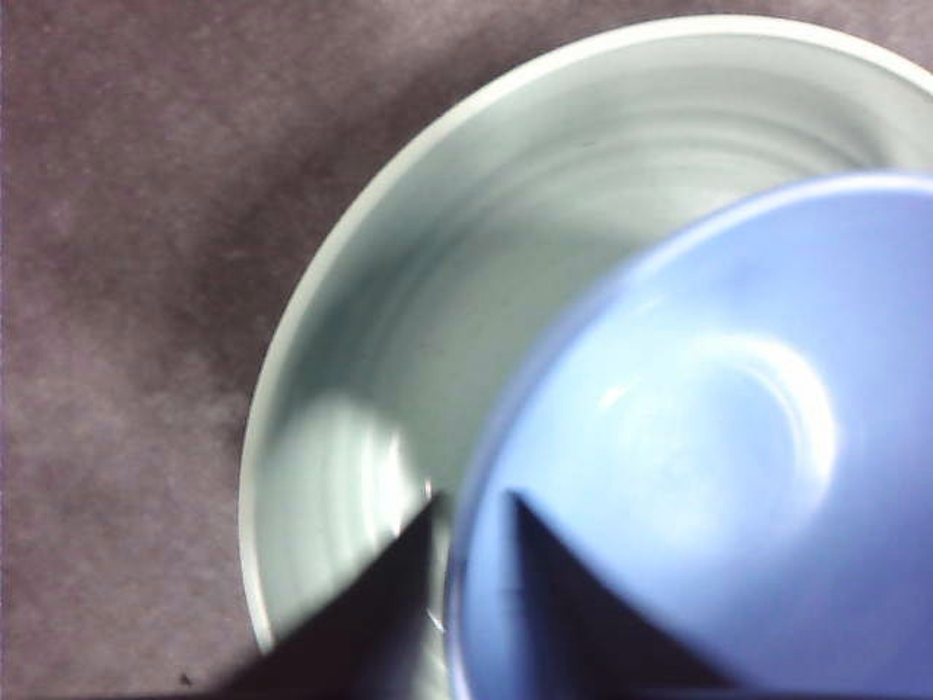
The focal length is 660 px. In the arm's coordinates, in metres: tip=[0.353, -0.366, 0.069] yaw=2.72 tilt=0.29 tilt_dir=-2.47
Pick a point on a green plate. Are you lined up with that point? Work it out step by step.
Green plate: at (379, 379)
Going straight down, the gripper lands at: (462, 461)
Offset right in the picture ≈ -0.019 m
Offset up in the picture ≈ 0.019 m
Picture right, in the arm's axes = (cos(yaw), sin(yaw)) = (cos(2.72), sin(2.72)) = (-0.912, 0.409)
Picture up, in the arm's axes = (-sin(yaw), cos(yaw)) = (-0.409, -0.912)
Move = offset right × picture right + offset up × picture up = -0.019 × (-0.912, 0.409) + 0.019 × (-0.409, -0.912) = (0.010, -0.025) m
Target = tip + move = (0.353, -0.366) + (0.010, -0.025) = (0.363, -0.391) m
Length of the move = √(0.010² + (-0.025)²) = 0.027 m
Lined up (within 0.02 m)? 0.027 ≥ 0.02, so no
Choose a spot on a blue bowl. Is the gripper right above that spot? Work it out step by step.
Blue bowl: at (701, 452)
Going straight down, the gripper lands at: (462, 461)
Offset right in the picture ≈ 0.067 m
Offset up in the picture ≈ -0.004 m
Picture right, in the arm's axes = (cos(yaw), sin(yaw)) = (cos(2.72), sin(2.72)) = (-0.912, 0.409)
Picture up, in the arm's axes = (-sin(yaw), cos(yaw)) = (-0.409, -0.912)
Move = offset right × picture right + offset up × picture up = 0.067 × (-0.912, 0.409) + (-0.004) × (-0.409, -0.912) = (-0.059, 0.031) m
Target = tip + move = (0.353, -0.366) + (-0.059, 0.031) = (0.294, -0.335) m
Length of the move = √((-0.059)² + 0.031²) = 0.067 m
Lined up (within 0.02 m)? 0.067 ≥ 0.02, so no
